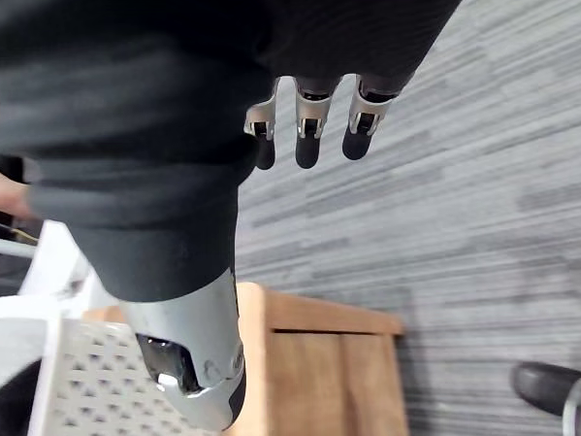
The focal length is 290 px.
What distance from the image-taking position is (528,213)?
52.9cm

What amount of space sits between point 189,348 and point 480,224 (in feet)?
2.071

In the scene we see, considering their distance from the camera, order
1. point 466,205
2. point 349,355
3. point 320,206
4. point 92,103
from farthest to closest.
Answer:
point 320,206 → point 466,205 → point 349,355 → point 92,103

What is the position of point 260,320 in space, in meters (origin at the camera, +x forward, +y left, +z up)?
(0.277, 0.029, -0.099)

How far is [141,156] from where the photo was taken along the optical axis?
43 mm

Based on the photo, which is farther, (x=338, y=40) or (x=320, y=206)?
(x=320, y=206)

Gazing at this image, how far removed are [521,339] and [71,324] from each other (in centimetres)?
61.5

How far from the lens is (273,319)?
0.949 ft

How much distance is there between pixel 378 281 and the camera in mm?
639

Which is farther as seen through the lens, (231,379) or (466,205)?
(466,205)

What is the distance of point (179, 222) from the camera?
0.050 m

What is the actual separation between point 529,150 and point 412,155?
8.26 inches

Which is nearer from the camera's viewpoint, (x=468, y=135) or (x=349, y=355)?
(x=349, y=355)

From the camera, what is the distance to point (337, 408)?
13.68 inches

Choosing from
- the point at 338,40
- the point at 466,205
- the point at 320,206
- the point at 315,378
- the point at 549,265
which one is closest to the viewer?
the point at 338,40

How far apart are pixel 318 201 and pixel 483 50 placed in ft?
1.664

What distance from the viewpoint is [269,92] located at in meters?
0.057

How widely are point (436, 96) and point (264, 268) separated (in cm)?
62.1

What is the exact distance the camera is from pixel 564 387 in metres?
0.407

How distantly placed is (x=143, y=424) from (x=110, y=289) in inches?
7.95

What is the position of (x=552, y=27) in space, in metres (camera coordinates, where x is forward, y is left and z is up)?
(0.603, -0.538, 0.391)

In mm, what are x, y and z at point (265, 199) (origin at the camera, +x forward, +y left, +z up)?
(931, 82, 59)

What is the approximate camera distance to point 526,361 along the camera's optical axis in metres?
0.468
